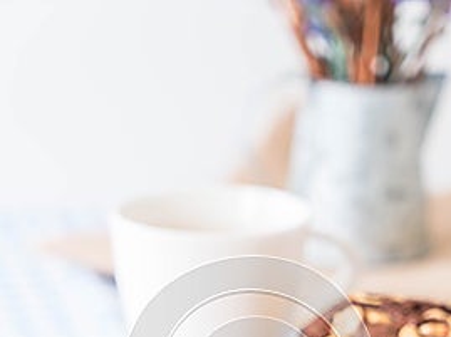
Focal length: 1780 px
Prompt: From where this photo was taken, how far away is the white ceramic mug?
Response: Somewhere near 784 mm.

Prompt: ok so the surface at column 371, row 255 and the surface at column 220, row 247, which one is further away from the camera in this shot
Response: The more distant is the surface at column 371, row 255.

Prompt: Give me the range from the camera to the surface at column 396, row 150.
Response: 947 mm, roughly.

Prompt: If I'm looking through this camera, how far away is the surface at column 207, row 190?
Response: 860 mm, roughly.

